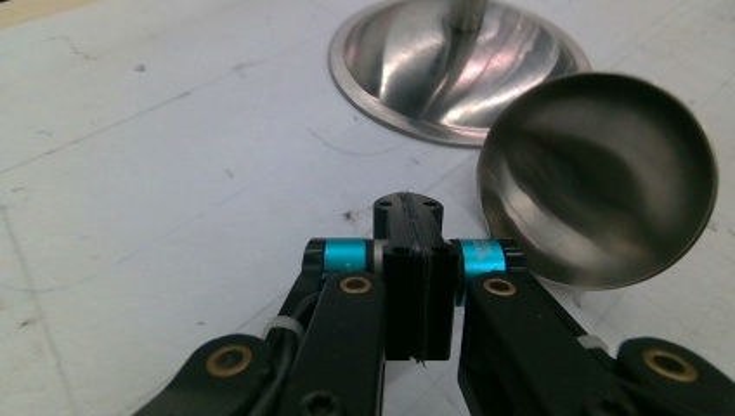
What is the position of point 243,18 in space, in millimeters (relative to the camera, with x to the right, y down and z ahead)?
(-80, -123, 241)

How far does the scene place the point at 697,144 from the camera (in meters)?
0.10

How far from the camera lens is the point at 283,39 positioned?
22.7 centimetres

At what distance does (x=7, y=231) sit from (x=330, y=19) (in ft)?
0.65

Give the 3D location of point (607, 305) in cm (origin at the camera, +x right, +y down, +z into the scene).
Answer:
(8.4, 3.4, 13.1)

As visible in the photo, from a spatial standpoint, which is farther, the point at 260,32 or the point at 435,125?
the point at 260,32

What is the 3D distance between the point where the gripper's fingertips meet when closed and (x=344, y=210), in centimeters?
4.5

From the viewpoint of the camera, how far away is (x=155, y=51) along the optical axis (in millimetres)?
218

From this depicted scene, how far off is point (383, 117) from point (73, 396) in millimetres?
156

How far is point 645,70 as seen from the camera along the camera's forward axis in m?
0.21

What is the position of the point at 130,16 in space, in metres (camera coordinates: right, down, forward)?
(-0.153, -0.124, 0.240)

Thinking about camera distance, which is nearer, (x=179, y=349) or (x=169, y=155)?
(x=179, y=349)

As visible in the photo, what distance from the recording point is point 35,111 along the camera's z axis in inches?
7.29

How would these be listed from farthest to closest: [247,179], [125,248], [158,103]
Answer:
[158,103] → [247,179] → [125,248]

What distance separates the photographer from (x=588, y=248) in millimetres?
119

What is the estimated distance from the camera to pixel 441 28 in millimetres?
213

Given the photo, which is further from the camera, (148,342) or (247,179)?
(247,179)

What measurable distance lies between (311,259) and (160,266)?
0.09 meters

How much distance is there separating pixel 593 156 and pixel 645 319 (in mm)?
62

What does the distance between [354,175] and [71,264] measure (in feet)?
0.37

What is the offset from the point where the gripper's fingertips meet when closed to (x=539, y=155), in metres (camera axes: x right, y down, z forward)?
(0.046, -0.025, 0.008)

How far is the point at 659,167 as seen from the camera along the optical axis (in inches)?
4.21

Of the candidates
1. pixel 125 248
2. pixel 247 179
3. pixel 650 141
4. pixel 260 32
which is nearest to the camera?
pixel 650 141

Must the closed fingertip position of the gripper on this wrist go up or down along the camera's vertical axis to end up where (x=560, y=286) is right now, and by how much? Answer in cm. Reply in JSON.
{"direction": "down", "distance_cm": 2.1}

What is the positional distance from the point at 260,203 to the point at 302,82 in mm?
82

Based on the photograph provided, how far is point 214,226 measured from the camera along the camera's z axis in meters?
0.15

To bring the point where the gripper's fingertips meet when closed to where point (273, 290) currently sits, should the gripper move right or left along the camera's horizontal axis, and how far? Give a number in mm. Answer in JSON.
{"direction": "left", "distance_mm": 43}
